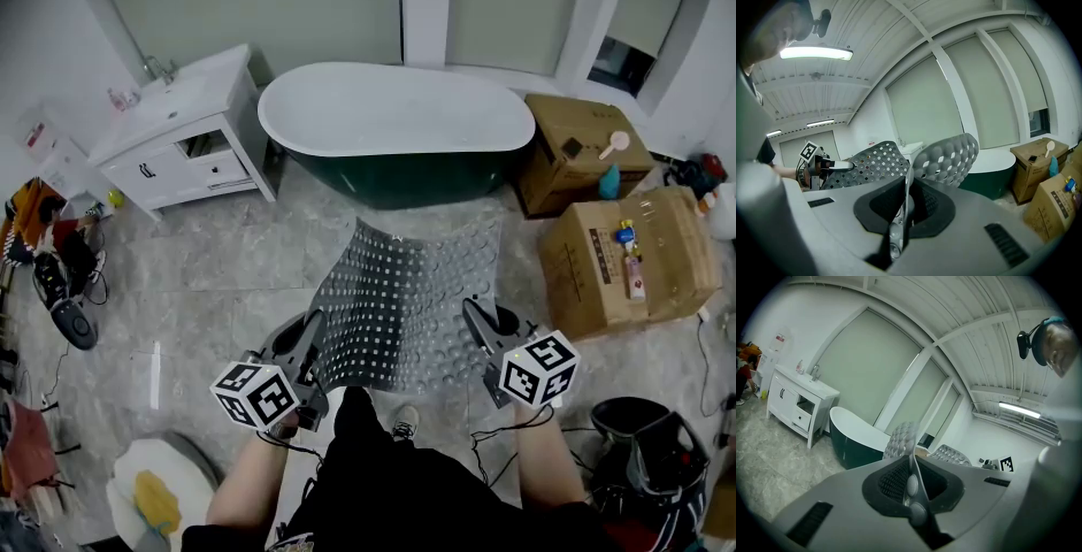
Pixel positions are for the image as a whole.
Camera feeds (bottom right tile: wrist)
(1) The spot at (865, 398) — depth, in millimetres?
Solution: around 1403 millimetres
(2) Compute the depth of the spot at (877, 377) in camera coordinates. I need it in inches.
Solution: around 54.6 inches
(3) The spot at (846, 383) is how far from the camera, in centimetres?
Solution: around 117.2 centimetres
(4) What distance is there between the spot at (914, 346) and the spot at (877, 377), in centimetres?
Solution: around 111.3 centimetres
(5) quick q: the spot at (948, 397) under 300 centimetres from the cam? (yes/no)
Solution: yes
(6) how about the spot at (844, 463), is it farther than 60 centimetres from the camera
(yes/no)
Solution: yes
